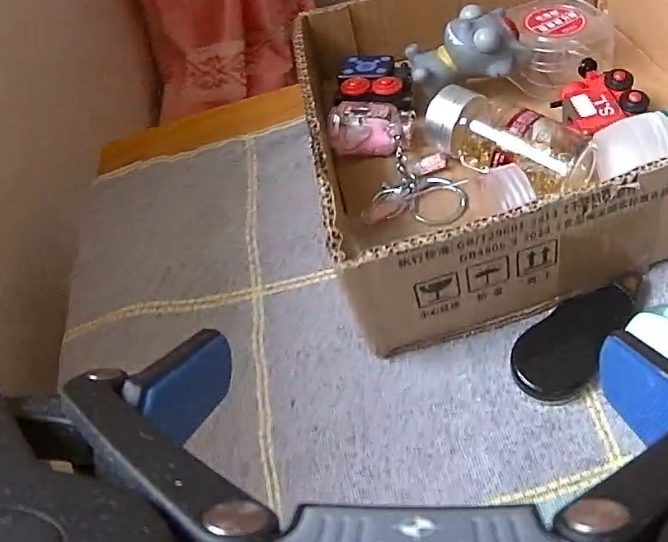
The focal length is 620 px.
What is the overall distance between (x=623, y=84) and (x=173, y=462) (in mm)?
343

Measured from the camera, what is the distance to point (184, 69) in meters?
0.840

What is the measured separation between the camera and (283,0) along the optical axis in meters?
0.890

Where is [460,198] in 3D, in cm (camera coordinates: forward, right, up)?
(34.5, 7.2, 4.1)

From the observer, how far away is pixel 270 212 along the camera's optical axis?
0.397 m

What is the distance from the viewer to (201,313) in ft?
1.165

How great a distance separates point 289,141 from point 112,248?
5.84 inches

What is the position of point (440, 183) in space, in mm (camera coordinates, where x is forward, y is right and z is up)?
(353, 62, 51)

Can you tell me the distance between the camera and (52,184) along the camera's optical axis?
0.520m

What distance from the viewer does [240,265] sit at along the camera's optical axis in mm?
373

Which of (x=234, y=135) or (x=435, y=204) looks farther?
(x=234, y=135)

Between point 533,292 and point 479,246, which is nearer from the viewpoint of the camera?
point 479,246

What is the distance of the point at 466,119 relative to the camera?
1.065 feet

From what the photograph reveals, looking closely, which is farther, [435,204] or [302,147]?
[302,147]

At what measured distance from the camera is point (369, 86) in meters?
0.388

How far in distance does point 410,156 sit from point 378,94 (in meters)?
0.055

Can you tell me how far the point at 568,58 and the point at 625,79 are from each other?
0.046m
